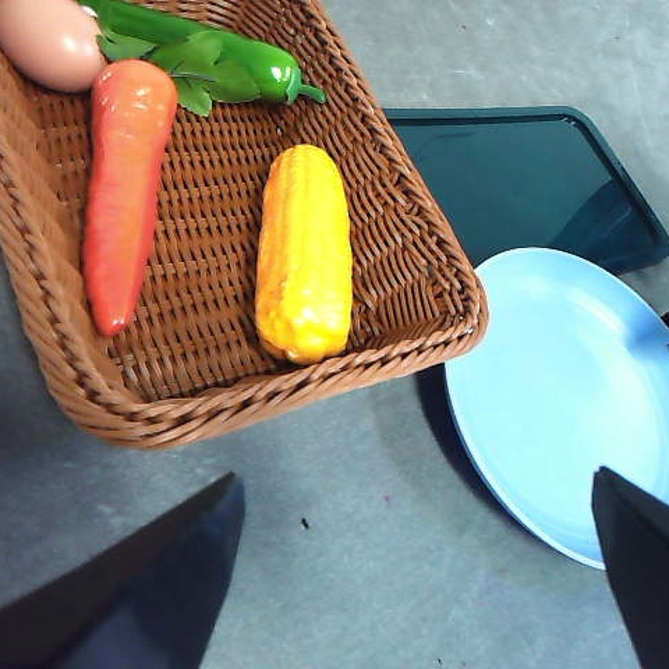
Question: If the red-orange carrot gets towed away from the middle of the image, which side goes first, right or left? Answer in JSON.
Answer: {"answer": "left"}

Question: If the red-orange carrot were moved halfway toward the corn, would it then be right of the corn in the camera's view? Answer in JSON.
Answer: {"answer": "no"}

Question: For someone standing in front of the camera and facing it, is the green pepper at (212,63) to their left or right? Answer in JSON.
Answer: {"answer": "right"}

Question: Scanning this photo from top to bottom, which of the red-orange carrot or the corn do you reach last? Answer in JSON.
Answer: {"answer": "the corn"}

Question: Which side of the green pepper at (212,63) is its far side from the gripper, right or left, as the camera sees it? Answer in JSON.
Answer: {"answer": "left"}

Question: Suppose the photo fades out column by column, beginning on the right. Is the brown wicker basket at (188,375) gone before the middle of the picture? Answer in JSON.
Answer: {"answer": "no"}

